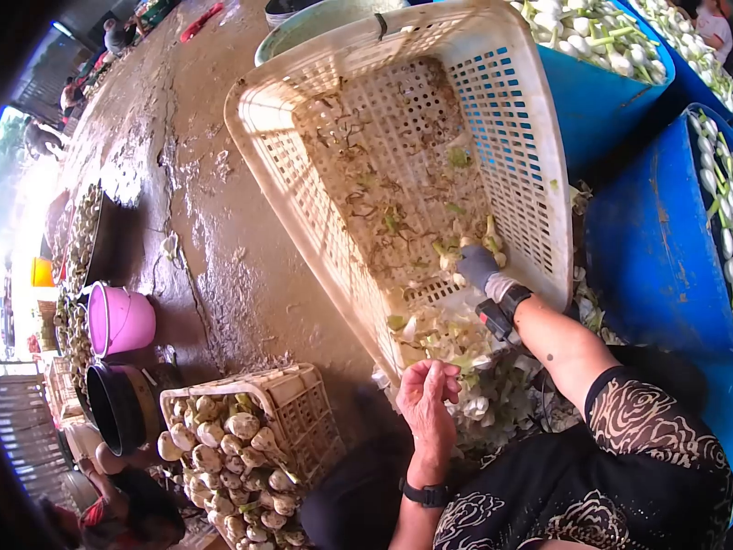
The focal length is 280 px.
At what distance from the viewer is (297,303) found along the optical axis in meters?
0.723

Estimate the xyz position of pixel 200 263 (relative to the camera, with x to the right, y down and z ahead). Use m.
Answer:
(-0.538, -0.038, 0.790)

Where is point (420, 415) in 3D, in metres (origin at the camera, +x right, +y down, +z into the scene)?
(0.056, 0.155, 0.276)

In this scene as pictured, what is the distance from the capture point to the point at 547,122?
25.2cm

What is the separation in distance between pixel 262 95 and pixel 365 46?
0.434 ft

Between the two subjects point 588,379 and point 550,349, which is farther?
point 550,349

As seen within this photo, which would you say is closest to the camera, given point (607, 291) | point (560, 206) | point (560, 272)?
point (560, 206)

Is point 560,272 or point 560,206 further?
point 560,272

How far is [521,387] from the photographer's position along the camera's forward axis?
0.544 meters

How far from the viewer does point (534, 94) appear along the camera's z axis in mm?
243

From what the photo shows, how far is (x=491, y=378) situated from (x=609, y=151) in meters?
0.608

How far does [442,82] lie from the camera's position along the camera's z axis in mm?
438

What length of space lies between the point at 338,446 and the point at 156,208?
1.047 metres

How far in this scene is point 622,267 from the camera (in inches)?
16.05

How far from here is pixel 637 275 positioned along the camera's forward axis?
36.5cm

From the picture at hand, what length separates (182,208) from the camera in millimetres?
836

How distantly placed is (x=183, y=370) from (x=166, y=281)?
1.001ft

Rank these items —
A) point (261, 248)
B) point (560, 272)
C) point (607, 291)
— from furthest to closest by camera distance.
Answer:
point (261, 248), point (607, 291), point (560, 272)

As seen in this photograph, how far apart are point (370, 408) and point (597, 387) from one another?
0.516m

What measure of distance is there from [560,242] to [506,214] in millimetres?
176

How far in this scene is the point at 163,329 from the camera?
0.786 meters

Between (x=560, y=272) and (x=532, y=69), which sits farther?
(x=560, y=272)

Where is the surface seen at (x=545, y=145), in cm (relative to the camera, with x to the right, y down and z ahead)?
(22.6, -17.1, 28.1)
